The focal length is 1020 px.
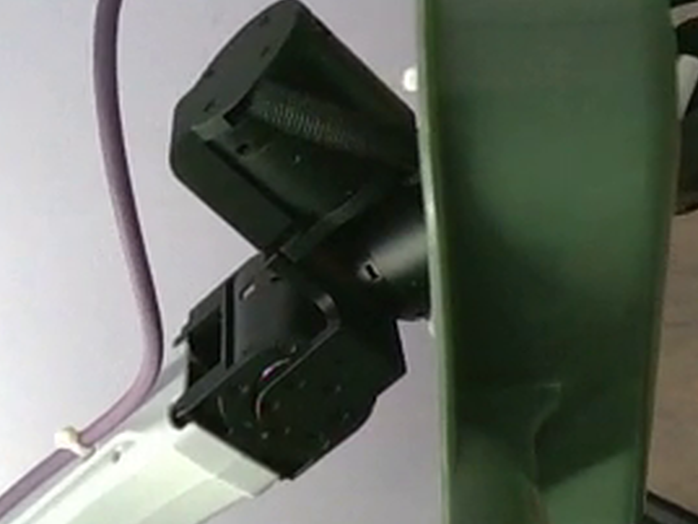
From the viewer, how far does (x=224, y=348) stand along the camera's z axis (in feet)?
1.310

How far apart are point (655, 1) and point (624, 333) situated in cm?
3.1

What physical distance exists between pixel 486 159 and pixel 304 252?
29.0cm

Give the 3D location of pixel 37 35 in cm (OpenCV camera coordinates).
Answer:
(-24.1, -17.8, 84.7)

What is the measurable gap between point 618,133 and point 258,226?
288 mm

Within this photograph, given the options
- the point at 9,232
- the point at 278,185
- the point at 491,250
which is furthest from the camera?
the point at 9,232

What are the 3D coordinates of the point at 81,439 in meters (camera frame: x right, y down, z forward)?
(-0.110, 0.075, 0.438)

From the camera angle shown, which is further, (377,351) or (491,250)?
(377,351)

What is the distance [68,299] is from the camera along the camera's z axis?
2.761 ft

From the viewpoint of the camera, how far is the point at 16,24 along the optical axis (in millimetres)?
846

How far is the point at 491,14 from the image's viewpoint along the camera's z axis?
86mm

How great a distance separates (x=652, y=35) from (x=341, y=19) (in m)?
0.797

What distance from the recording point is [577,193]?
8.8cm

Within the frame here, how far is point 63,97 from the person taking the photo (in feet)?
2.778

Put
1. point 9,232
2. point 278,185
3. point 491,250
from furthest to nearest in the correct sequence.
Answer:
point 9,232, point 278,185, point 491,250

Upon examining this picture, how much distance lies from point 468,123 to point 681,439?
1.957 feet

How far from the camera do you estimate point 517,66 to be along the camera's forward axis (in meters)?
0.085

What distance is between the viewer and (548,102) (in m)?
0.085

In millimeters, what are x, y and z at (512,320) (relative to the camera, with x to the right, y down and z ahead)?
(15, 5, 94)

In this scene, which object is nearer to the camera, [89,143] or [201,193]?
[201,193]

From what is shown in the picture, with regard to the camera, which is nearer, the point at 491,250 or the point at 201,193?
the point at 491,250

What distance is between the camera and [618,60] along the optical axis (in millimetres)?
85

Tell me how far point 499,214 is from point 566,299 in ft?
0.037
